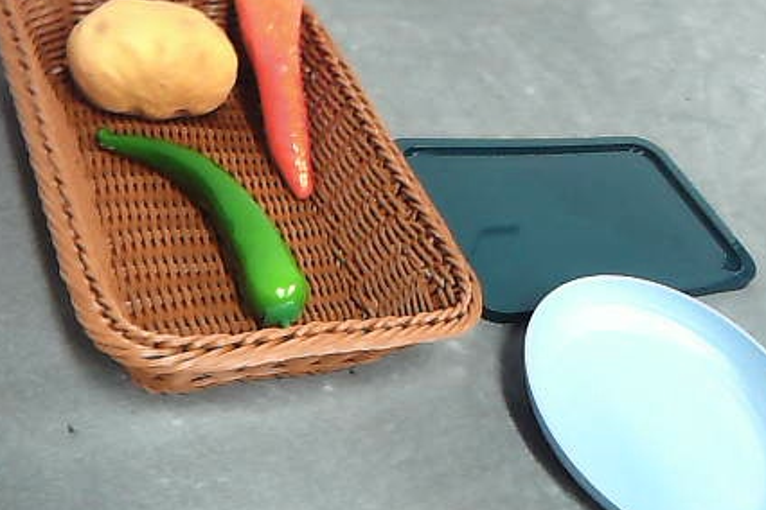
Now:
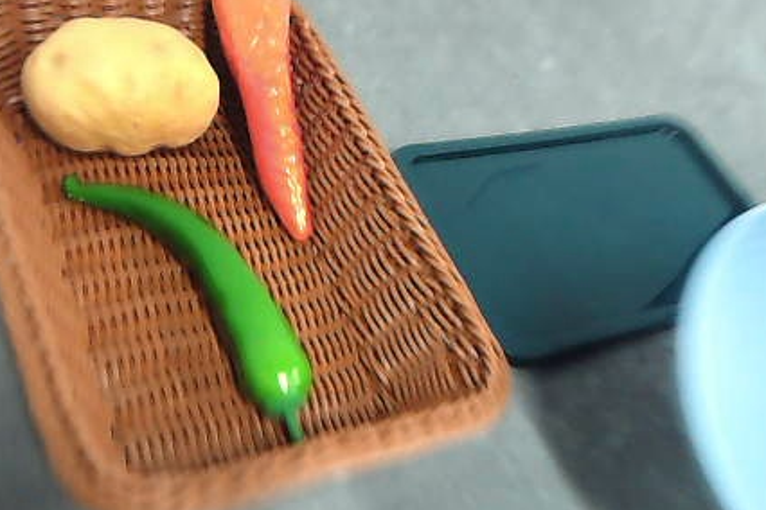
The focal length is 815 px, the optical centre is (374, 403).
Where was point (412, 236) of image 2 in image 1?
[401, 187]
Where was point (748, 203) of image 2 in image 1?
[711, 211]
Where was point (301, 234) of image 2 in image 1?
[303, 193]
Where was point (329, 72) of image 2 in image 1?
[334, 59]
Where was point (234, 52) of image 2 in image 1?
[251, 36]
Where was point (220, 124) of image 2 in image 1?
[235, 107]
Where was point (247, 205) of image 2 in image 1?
[256, 169]
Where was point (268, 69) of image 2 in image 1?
[281, 50]
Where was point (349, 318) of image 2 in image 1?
[343, 263]
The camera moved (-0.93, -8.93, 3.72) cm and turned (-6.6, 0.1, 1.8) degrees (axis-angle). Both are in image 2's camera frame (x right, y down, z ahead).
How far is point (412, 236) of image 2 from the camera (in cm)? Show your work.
Match in image 1: (401, 187)
Lens distortion: small
Corrected for the turn = (401, 187) rotated by (6.6, -0.1, -1.8) degrees = (392, 82)
Shift in y = 82 - 236 = -154 px
Pixels from centre = 82 - 403 = -321 px
Depth = (focal length * move down - pixels from centre * move ahead) / shift = (815 * (-8.93) - (-321) * 3.72) / (-154) = (-7277.95 - (-1194.12)) / (-154) = -6083.83 / (-154) = 39.5 cm
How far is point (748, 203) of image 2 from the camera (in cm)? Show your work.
Match in image 1: (711, 211)
Lens distortion: small
Corrected for the turn = (711, 211) rotated by (6.6, -0.1, -1.8) degrees = (713, 98)
Shift in y = 98 - 203 = -105 px
Pixels from centre = 98 - 403 = -305 px
Depth = (focal length * move down - pixels from centre * move ahead) / shift = (815 * (-8.93) - (-305) * 3.72) / (-105) = (-7277.95 - (-1134.6)) / (-105) = -6143.35 / (-105) = 58.5 cm
